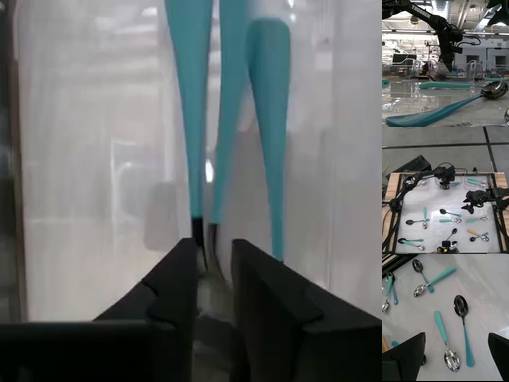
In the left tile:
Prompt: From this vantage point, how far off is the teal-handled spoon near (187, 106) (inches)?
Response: 5.0 inches

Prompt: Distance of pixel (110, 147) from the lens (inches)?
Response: 6.0 inches

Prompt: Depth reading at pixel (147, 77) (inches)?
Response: 5.6 inches

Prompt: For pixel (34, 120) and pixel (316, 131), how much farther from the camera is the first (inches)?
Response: 0.9 inches

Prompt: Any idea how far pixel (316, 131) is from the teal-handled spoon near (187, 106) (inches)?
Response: 1.9 inches

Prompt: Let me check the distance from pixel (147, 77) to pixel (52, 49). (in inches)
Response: 1.9 inches

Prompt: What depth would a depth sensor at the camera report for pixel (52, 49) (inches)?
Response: 6.0 inches

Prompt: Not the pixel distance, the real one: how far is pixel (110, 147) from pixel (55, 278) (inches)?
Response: 2.7 inches

